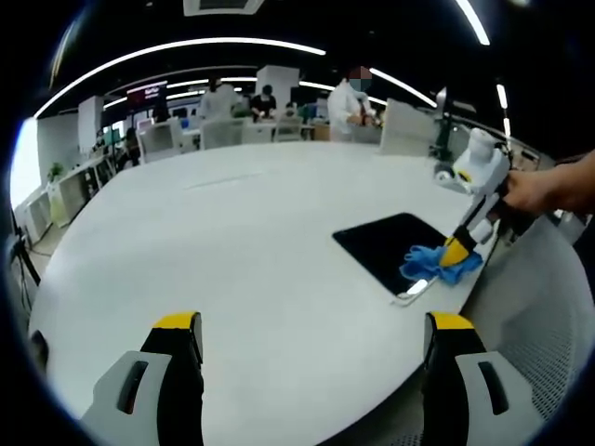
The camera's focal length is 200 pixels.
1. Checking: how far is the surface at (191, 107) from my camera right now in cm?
~415.6 centimetres
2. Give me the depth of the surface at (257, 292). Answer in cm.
~21.7 centimetres
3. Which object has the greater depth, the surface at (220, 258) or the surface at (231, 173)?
The surface at (231, 173)
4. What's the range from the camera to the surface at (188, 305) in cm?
~18.4 centimetres
